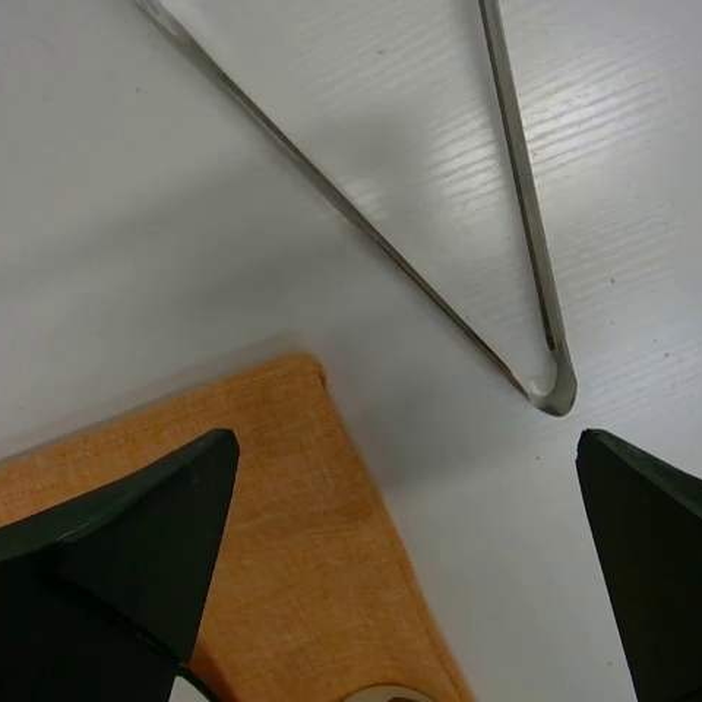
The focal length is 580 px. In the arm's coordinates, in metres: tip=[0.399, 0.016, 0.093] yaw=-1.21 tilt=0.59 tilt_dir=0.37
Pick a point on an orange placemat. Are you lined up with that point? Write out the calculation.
Orange placemat: at (315, 614)
Going straight down, the gripper lands at: (408, 344)
Gap right in the picture ≈ -0.048 m
Gap up in the picture ≈ -0.135 m
Picture right, in the arm's axes = (cos(yaw), sin(yaw)) = (cos(-1.21), sin(-1.21)) = (0.353, -0.936)
Picture up, in the arm's axes = (-sin(yaw), cos(yaw)) = (0.936, 0.353)
Move = gap right × picture right + gap up × picture up = -0.048 × (0.353, -0.936) + (-0.135) × (0.936, 0.353) = (-0.143, -0.003) m
Target = tip + move = (0.399, 0.016) + (-0.143, -0.003) = (0.256, 0.013) m
Distance to move = √((-0.143)² + (-0.003)²) = 0.143 m
Lined up (within 0.02 m)? 0.143 ≥ 0.02, so no
